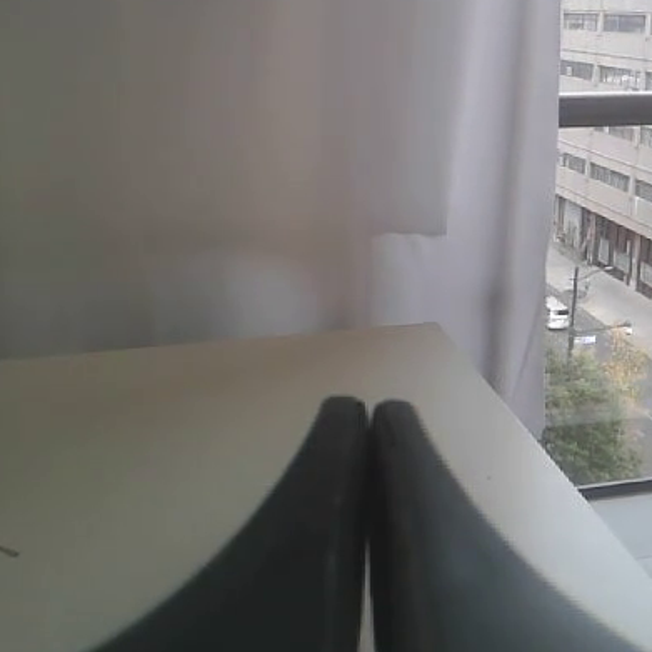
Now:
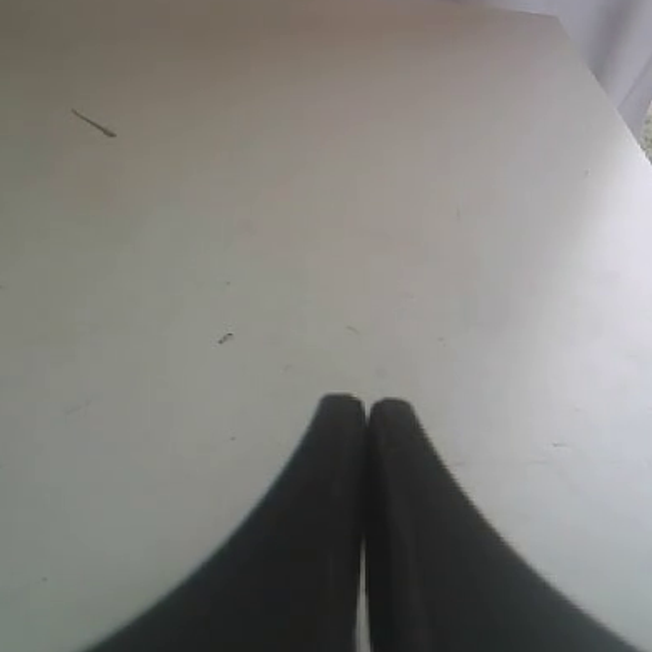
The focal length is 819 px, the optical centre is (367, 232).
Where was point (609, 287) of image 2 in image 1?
hidden
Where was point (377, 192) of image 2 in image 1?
hidden
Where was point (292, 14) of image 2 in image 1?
[192, 373]
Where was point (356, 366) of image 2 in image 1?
out of view
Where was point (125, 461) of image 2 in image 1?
out of view
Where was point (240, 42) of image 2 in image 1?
[143, 415]
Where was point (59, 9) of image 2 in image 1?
out of view
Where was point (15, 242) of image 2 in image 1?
out of view
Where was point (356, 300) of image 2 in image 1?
out of view
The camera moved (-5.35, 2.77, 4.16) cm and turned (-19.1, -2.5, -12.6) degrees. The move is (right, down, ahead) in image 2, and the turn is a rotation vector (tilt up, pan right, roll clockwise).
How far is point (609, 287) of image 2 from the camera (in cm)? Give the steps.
Match in image 1: hidden, so can't triangulate
Depth ≈ 40.4 cm
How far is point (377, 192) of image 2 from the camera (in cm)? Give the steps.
Match in image 1: hidden, so can't triangulate
Depth ≈ 44.8 cm
